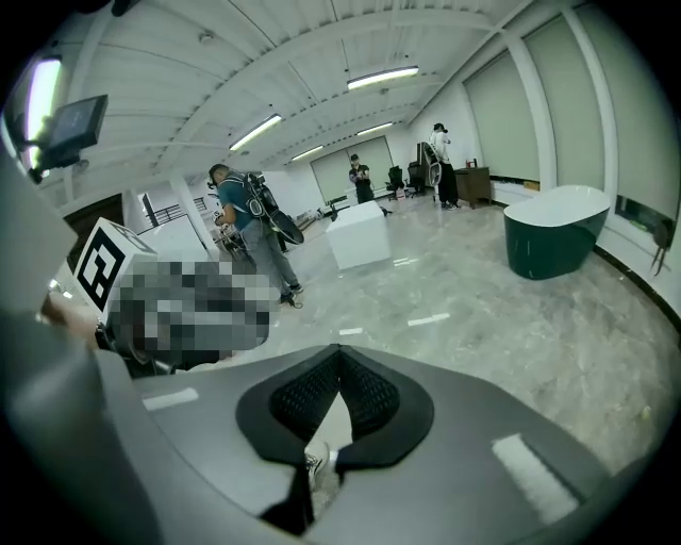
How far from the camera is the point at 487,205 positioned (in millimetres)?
2456

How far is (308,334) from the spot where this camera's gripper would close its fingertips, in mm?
1378

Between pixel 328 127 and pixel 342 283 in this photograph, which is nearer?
pixel 342 283

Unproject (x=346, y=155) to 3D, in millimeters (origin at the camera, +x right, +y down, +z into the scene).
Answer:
(177, -3806, 5023)

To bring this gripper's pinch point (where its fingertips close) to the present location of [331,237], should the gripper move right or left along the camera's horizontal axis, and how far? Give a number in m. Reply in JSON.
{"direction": "left", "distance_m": 0.114}

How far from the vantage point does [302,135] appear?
375.2 centimetres

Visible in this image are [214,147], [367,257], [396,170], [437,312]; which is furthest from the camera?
[396,170]

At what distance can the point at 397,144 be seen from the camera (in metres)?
4.96

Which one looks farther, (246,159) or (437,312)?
(246,159)

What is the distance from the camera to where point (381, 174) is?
5389 millimetres

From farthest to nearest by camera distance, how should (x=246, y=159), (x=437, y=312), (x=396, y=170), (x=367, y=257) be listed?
(x=396, y=170), (x=246, y=159), (x=367, y=257), (x=437, y=312)

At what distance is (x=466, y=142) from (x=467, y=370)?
4274 millimetres

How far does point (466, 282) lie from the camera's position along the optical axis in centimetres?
120.0

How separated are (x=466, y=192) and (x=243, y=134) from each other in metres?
4.67

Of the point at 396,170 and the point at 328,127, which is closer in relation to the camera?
the point at 328,127

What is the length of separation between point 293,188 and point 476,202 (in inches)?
214.96

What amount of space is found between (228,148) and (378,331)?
14.647ft

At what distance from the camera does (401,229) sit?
275.0 centimetres

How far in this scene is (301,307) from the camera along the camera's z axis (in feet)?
5.65

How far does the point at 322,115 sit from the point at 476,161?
3.57 m

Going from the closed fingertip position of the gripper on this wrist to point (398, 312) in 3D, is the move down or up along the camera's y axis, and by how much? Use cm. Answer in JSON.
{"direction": "down", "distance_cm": 32.8}

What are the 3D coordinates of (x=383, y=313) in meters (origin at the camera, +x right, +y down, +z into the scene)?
(0.347, 0.398, 1.272)

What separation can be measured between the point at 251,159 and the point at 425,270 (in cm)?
511.9

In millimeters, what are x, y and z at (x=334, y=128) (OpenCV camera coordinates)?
(-199, -4112, 4010)

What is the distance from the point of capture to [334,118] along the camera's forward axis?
340.2 cm

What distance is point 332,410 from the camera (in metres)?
0.73

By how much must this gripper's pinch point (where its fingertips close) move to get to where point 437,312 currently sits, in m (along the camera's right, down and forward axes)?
(0.728, 0.302, 0.972)
